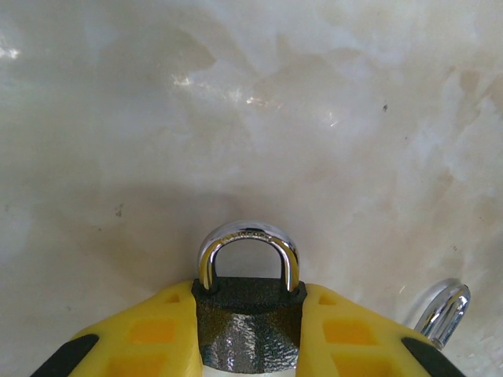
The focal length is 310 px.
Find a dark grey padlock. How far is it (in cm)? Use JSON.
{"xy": [248, 316], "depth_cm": 7.9}
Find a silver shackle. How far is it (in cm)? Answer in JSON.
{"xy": [236, 231], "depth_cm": 8.5}
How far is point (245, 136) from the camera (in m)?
0.082
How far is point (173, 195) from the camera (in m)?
0.080
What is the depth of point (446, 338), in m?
0.168
